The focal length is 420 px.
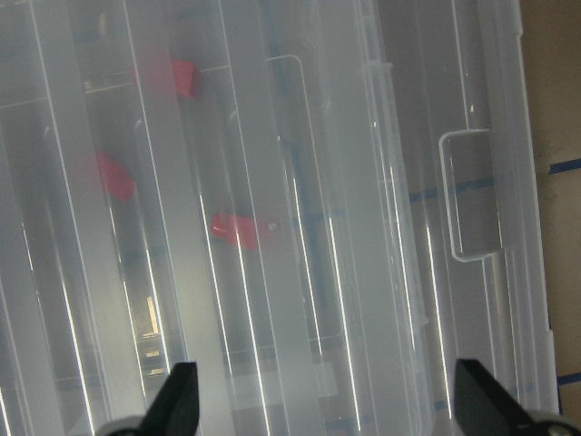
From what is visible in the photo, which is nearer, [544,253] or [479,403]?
[479,403]

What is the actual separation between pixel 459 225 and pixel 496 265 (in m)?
0.060

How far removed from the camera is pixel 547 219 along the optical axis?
0.455 m

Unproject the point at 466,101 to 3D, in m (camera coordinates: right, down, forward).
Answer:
(0.180, -0.121, 0.444)

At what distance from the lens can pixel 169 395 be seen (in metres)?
0.121

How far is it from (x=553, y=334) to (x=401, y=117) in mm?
295

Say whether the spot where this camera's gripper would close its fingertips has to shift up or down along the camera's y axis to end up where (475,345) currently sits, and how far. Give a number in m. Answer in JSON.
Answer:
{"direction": "down", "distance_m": 0.086}

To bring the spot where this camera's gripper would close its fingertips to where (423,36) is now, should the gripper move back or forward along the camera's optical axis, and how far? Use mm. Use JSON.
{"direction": "forward", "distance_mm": 279}

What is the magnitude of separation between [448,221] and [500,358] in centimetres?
16.7

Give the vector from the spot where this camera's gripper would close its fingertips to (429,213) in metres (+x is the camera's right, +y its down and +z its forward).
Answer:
(0.134, -0.062, 0.295)

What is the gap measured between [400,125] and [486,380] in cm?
35.4

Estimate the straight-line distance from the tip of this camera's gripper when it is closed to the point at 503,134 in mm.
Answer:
385

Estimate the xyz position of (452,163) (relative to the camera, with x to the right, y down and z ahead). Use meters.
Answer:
(0.168, -0.055, 0.450)

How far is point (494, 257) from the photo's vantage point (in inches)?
18.06

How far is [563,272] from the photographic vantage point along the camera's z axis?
460 millimetres

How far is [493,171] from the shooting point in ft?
1.478

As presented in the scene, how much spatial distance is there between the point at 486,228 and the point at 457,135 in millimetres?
105

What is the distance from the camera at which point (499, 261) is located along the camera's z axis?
0.459 metres

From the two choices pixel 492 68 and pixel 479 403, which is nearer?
pixel 479 403

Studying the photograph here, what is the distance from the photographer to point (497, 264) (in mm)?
459

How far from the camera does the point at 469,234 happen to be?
45.7cm

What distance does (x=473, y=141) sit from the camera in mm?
448

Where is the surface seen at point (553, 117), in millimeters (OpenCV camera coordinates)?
(274, -104, 445)

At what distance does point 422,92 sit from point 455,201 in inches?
4.79
